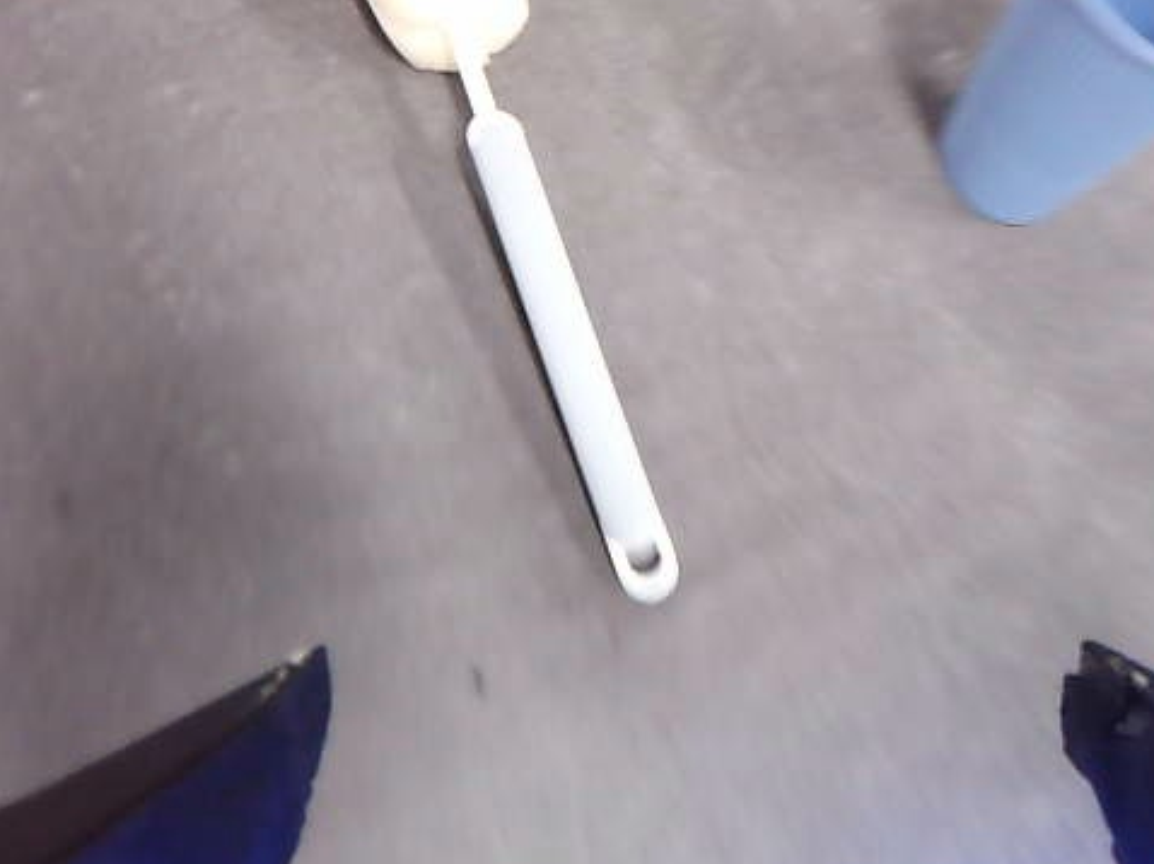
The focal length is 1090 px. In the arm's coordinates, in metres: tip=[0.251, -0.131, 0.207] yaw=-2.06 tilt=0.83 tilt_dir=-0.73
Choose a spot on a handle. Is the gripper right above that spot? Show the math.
Handle: pixel (633, 532)
Going straight down, the gripper lands at: (527, 854)
Error right in the image ≈ 0.026 m
Error up in the image ≈ 0.094 m
Image right, in the arm's axes = (cos(yaw), sin(yaw)) = (cos(-2.06), sin(-2.06)) = (-0.470, -0.883)
Image up, in the arm's axes = (-sin(yaw), cos(yaw)) = (0.883, -0.470)
Move = error right × image right + error up × image up = 0.026 × (-0.470, -0.883) + 0.094 × (0.883, -0.470) = (0.071, -0.067) m
Goal = tip + move = (0.251, -0.131) + (0.071, -0.067) = (0.322, -0.198) m
Length of the move = √(0.071² + (-0.067)²) = 0.098 m
Lined up (within 0.02 m)? 0.098 ≥ 0.02, so no
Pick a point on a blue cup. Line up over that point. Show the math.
Blue cup: pixel (1150, 8)
Going straight down, the gripper lands at: (527, 854)
Error right in the image ≈ 0.190 m
Error up in the image ≈ 0.277 m
Image right, in the arm's axes = (cos(yaw), sin(yaw)) = (cos(-2.06), sin(-2.06)) = (-0.470, -0.883)
Image up, in the arm's axes = (-sin(yaw), cos(yaw)) = (0.883, -0.470)
Move = error right × image right + error up × image up = 0.190 × (-0.470, -0.883) + 0.277 × (0.883, -0.470) = (0.155, -0.298) m
Goal = tip + move = (0.251, -0.131) + (0.155, -0.298) = (0.406, -0.429) m
Length of the move = √(0.155² + (-0.298)²) = 0.336 m
Already lined up (within 0.02 m)? 0.336 ≥ 0.02, so no
